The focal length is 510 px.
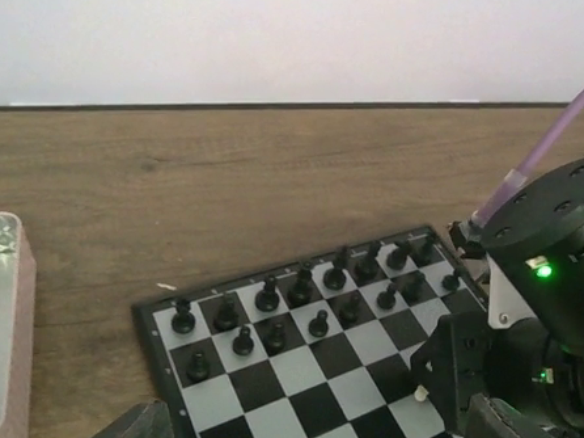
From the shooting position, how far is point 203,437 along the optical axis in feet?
1.05

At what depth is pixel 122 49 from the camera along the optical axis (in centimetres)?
55.2

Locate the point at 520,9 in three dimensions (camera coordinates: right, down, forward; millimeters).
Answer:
(285, -260, 635)

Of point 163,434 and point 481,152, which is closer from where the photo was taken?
point 163,434

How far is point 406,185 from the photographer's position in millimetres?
549

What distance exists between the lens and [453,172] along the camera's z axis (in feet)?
1.89

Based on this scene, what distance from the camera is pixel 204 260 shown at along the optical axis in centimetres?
43.9

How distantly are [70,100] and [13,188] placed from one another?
155mm

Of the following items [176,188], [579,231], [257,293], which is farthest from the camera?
[176,188]

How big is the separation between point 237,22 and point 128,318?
33.9 centimetres

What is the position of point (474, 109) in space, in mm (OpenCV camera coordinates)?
(254, -152, 708)

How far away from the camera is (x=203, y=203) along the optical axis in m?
0.49

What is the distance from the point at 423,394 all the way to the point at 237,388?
134mm

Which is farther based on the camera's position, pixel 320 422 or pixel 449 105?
pixel 449 105

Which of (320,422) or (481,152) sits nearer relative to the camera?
(320,422)

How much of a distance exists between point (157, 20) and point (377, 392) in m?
0.42

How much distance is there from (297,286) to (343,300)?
0.132ft

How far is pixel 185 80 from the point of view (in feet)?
1.95

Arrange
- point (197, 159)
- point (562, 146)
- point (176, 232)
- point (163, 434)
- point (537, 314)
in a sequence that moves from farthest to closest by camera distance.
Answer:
1. point (562, 146)
2. point (197, 159)
3. point (176, 232)
4. point (537, 314)
5. point (163, 434)

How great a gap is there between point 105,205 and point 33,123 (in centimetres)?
13.8

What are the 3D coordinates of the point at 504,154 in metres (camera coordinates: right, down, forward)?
(0.261, -0.079, 0.620)

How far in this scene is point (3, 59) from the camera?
531 mm

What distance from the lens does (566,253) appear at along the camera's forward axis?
180mm
